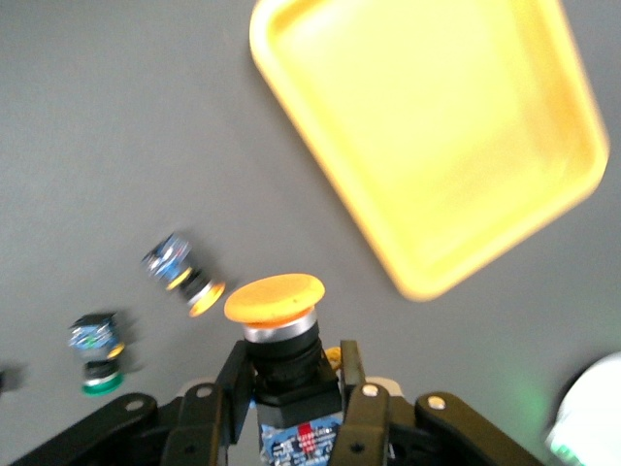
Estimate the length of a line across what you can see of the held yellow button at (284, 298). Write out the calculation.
Physical span: about 4.0 cm
Endpoints: (226, 316), (324, 286)
Span in pixels = sqrt((324 - 226)^2 + (316 - 286)^2) = 102 px
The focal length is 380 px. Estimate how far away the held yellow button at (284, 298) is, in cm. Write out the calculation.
Distance = focal length * physical span / span in pixels = 380 * 4.0 / 102 = 14.9 cm
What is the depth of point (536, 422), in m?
0.532
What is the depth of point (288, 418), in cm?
13.9
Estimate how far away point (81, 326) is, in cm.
37.0
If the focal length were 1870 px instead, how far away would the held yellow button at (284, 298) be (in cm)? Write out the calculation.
Distance = focal length * physical span / span in pixels = 1870 * 4.0 / 102 = 73.3 cm
